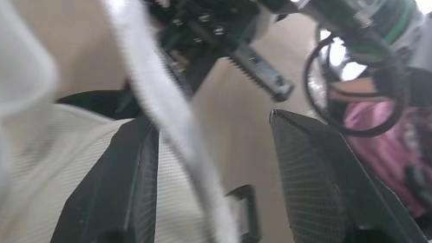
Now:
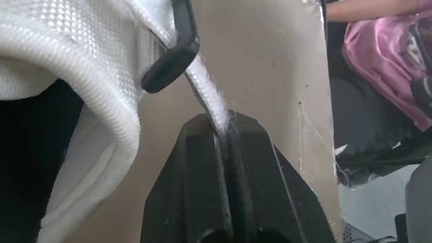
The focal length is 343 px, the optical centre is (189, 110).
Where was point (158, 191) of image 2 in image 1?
on the gripper
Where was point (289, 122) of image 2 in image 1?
hidden
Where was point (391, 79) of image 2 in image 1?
[387, 162]
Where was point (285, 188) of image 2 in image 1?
on the gripper
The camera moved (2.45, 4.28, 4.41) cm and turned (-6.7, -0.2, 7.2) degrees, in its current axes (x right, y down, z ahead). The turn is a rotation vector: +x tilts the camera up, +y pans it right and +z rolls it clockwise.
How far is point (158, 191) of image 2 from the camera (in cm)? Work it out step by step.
Match in image 1: it moves with the camera, so can't triangulate
Estimated depth ≈ 6.7 cm
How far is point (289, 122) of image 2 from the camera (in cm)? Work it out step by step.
Match in image 1: hidden, so can't triangulate
Estimated depth ≈ 21.5 cm
